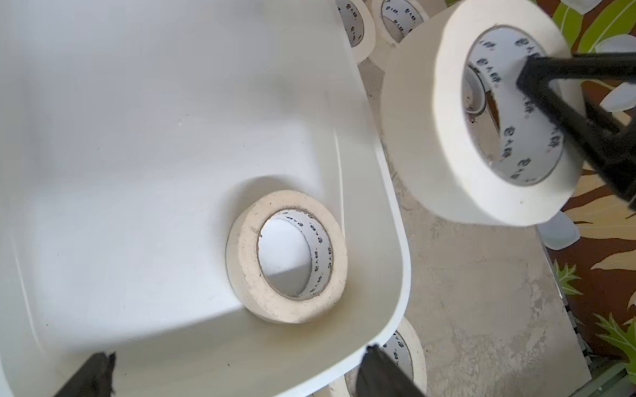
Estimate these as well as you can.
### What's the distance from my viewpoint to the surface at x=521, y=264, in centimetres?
59.0 centimetres

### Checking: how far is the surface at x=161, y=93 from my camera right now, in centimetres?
34.7 centimetres

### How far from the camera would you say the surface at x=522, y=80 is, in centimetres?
23.7 centimetres

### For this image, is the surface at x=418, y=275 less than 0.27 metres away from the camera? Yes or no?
no

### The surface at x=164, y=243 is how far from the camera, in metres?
0.318 metres

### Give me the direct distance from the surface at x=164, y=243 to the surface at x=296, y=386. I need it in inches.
6.2 inches

